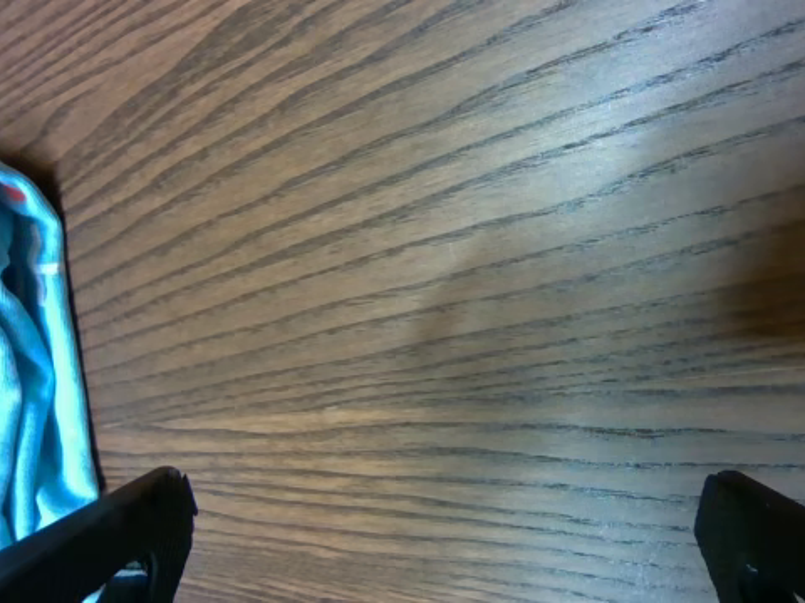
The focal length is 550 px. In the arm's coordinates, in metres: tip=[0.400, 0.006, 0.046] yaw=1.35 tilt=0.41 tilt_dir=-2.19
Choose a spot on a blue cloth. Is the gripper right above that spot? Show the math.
Blue cloth: pixel (4, 471)
Going straight down, the gripper lands at: (522, 379)
Error right in the picture ≈ -0.201 m
Error up in the picture ≈ -0.066 m
Picture right, in the arm's axes = (cos(yaw), sin(yaw)) = (cos(1.35), sin(1.35)) = (0.219, 0.976)
Picture up, in the arm's axes = (-sin(yaw), cos(yaw)) = (-0.976, 0.219)
Move = error right × picture right + error up × picture up = -0.201 × (0.219, 0.976) + (-0.066) × (-0.976, 0.219) = (0.020, -0.211) m
Goal = tip + move = (0.400, 0.006) + (0.020, -0.211) = (0.420, -0.205) m
Distance to move = √(0.020² + (-0.211)²) = 0.212 m
Lined up (within 0.02 m)? 0.212 ≥ 0.02, so no
